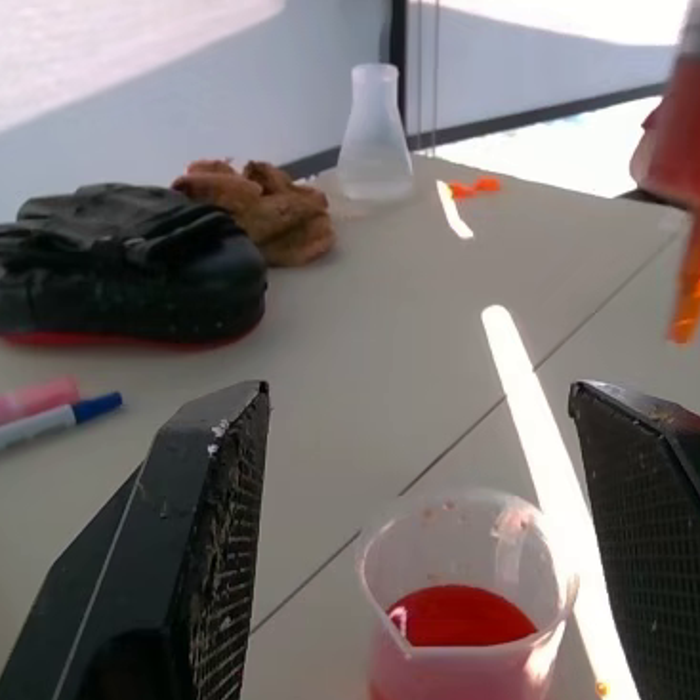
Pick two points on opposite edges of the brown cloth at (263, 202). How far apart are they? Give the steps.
Physical span ≈ 13.4 cm
Endpoints: (214, 161), (326, 255)
Apparent span = sqrt((326 - 214)^2 + (255 - 161)^2) = 146 px
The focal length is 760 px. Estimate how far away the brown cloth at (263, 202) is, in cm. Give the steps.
Distance = focal length * physical span / apparent span = 760 * 13.4 / 146 = 69.8 cm
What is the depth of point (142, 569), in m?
0.064
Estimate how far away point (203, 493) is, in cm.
7.1
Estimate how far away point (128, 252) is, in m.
0.503
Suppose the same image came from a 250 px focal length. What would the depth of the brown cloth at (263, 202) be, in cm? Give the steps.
Distance = focal length * physical span / apparent span = 250 * 13.4 / 146 = 22.9 cm
